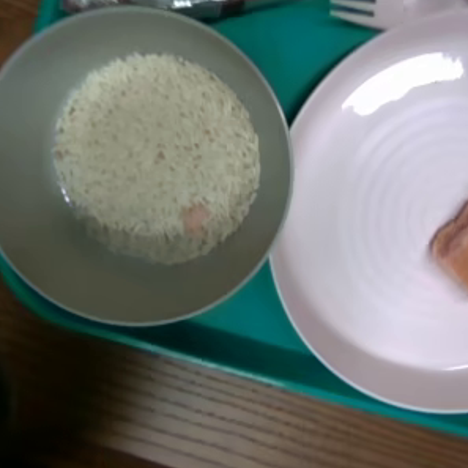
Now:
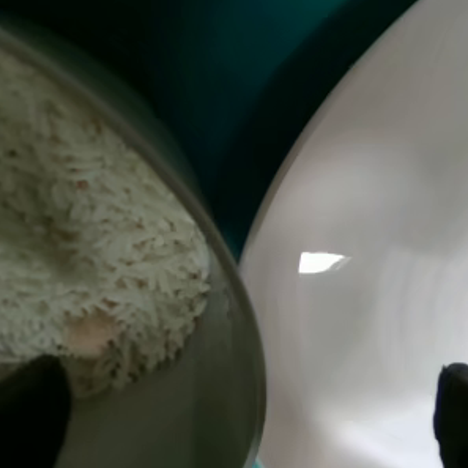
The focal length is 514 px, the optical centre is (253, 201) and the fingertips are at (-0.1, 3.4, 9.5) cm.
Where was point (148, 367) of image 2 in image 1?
[222, 241]
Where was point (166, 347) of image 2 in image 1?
[233, 226]
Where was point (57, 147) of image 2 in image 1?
[202, 112]
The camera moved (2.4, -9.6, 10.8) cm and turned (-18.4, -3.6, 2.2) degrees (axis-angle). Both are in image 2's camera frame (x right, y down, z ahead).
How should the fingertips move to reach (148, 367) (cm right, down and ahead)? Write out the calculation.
In image 1: (222, 241)
Lens distortion: small
Corrected for the turn = (222, 241) rotated by (18.4, 3.6, -2.2) degrees = (253, 74)
Shift in y = 74 - 367 = -293 px
Pixels from centre = 74 - 201 = -127 px
Depth = (focal length × move down - pixels from centre × move ahead) / shift = (514 × (-9.6) - (-127) × 10.8) / (-293) = (-4934.4 - (-1371.6)) / (-293) = -3562.8 / (-293) = 12.2 cm
Right of the camera = (x - centre x) × depth / focal length = (148 - 253) × 12.2 / 514 = -2.5 cm
Down from the camera = (y - centre y) × depth / focal length = (367 - 201) × 12.2 / 514 = 3.9 cm
From the fingertips = (right, down, depth) - fingertips = (-2.5, 3.9, 12.2) - (-0.1, 3.4, 9.5) = (-2.4, 0.5, 2.7) cm
Between the fingers? no
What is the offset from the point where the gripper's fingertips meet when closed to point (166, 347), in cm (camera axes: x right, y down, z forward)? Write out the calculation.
In image 1: (233, 226)
Lens distortion: small
Corrected for the turn = (233, 226) rotated by (18.4, 3.6, -2.2) degrees = (263, 58)
Shift in y = 58 - 347 = -289 px
Pixels from centre = 58 - 201 = -143 px
Depth = (focal length × move down - pixels from centre × move ahead) / shift = (514 × (-9.6) - (-143) × 10.8) / (-289) = (-4934.4 - (-1544.4)) / (-289) = -3390 / (-289) = 11.7 cm
Right of the camera = (x - centre x) × depth / focal length = (166 - 253) × 11.7 / 514 = -2.0 cm
Down from the camera = (y - centre y) × depth / focal length = (347 - 201) × 11.7 / 514 = 3.3 cm
From the fingertips = (right, down, depth) - fingertips = (-2.0, 3.3, 11.7) - (-0.1, 3.4, 9.5) = (-1.9, -0.1, 2.2) cm
Between the fingers? no
